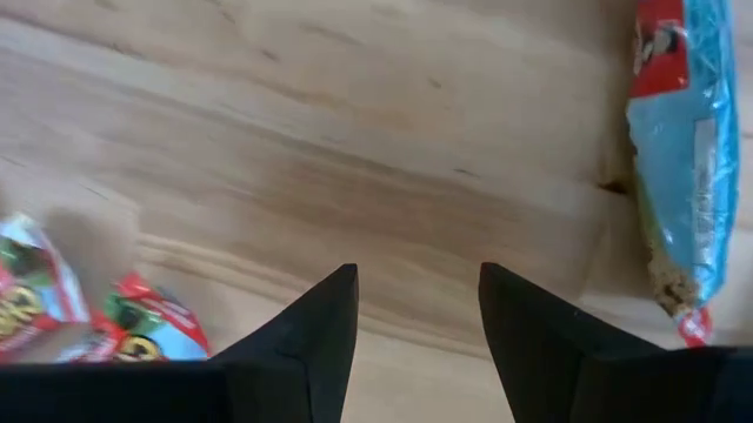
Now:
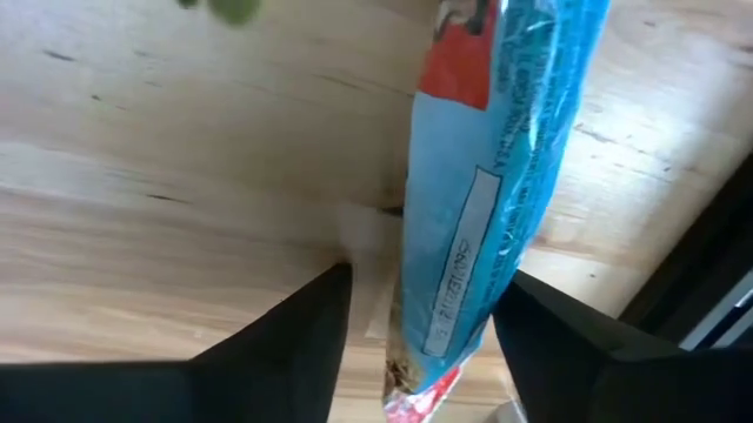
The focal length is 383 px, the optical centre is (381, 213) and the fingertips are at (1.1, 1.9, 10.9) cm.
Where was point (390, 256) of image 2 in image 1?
[602, 223]
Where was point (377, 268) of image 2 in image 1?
[593, 232]
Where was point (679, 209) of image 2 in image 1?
out of view
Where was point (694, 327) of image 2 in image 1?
out of view
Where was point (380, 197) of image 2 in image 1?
[597, 175]
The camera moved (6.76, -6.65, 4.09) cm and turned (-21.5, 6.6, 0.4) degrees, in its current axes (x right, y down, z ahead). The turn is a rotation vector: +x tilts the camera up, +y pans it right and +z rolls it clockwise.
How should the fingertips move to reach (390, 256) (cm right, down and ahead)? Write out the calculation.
Same point in image 1: (602, 223)
Lens distortion: small
With the camera's turn undone = (602, 223) rotated by (21.5, -6.6, -0.4) degrees = (557, 76)
Disparity in y = 76 − 256 = -180 px
Pixels from centre = 76 − 213 = -137 px
Depth = (focal length × move down − pixels from centre × move ahead) / disparity = (383 × (-6.65) − (-137) × 4.09) / (-180) = (-2546.95 − (-560.33)) / (-180) = -1986.62 / (-180) = 11.0 cm
Right of the camera = (x − centre x) × depth / focal length = (390 − 381) × 11.0 / 383 = 0.3 cm
Down from the camera = (y − centre y) × depth / focal length = (256 − 213) × 11.0 / 383 = 1.2 cm
From the fingertips = (right, down, depth) − fingertips = (0.3, 1.2, 11.0) − (1.1, 1.9, 10.9) = (-0.8, -0.7, 0.1) cm
Would the fingertips close on that exact spot? yes
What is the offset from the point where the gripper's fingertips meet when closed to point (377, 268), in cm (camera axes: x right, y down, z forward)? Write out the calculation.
Same point in image 1: (593, 232)
Lens distortion: small
With the camera's turn undone = (593, 232) rotated by (21.5, -6.6, -0.4) degrees = (547, 85)
Disparity in y = 85 − 268 = -183 px
Pixels from centre = 85 − 213 = -128 px
Depth = (focal length × move down − pixels from centre × move ahead) / disparity = (383 × (-6.65) − (-128) × 4.09) / (-183) = (-2546.95 − (-523.52)) / (-183) = -2023.43 / (-183) = 11.1 cm
Right of the camera = (x − centre x) × depth / focal length = (377 − 381) × 11.1 / 383 = -0.1 cm
Down from the camera = (y − centre y) × depth / focal length = (268 − 213) × 11.1 / 383 = 1.6 cm
From the fingertips = (right, down, depth) − fingertips = (-0.1, 1.6, 11.1) − (1.1, 1.9, 10.9) = (-1.2, -0.3, 0.2) cm
Would the fingertips close on that exact spot? yes
